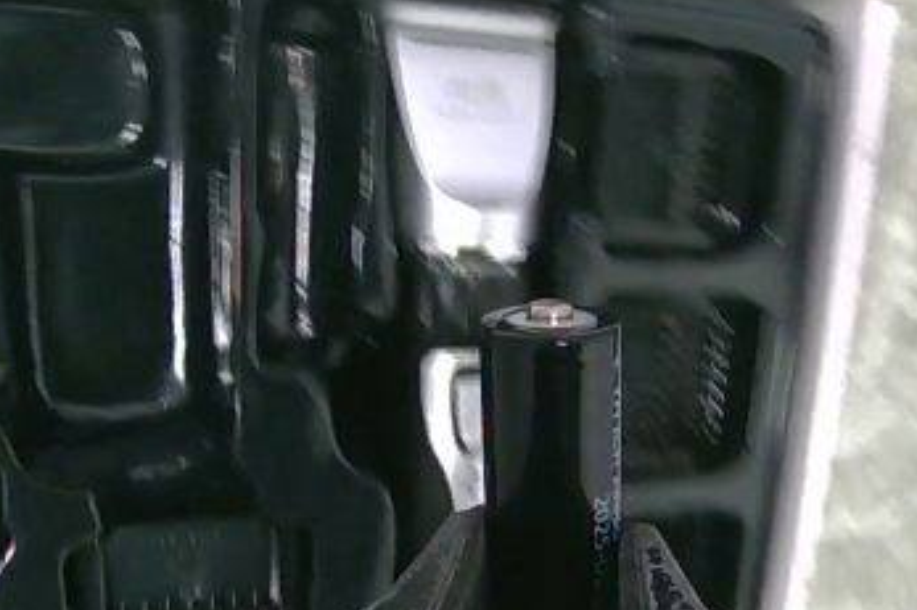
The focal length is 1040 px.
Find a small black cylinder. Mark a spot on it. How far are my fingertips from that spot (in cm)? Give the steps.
Where the fingertips would meet: at (563, 541), depth: about 14.9 cm
Small black cylinder: at (545, 352), depth: about 12.4 cm
Ahead = object depth - fingertip depth = 12.4 - 14.9 = -2.5 cm
Right of the fingertips: about -0.1 cm
Down from the fingertips: about -2.6 cm
Total distance = sqrt(ahead^2 + right^2 + down^2) = sqrt((-2.5)^2 + (-0.1)^2 + (-2.6)^2) = 3.6 cm
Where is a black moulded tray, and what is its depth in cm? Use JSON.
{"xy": [88, 278], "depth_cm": 23.1}
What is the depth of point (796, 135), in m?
0.266
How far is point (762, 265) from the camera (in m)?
0.274
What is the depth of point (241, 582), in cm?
24.0
